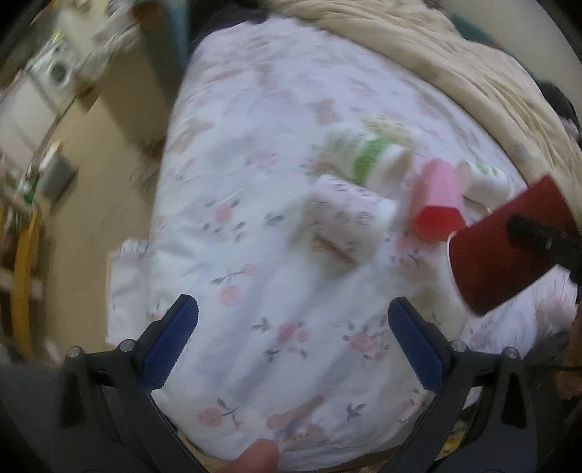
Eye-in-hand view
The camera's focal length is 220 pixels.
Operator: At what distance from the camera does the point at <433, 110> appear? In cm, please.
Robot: 34.3 cm
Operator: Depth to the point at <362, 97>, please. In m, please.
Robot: 0.332 m
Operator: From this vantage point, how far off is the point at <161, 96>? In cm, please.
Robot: 40.0 cm
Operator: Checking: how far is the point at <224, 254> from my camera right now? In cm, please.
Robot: 20.5 cm
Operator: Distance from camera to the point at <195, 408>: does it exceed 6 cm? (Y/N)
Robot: Y
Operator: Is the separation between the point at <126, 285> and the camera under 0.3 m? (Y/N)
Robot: N
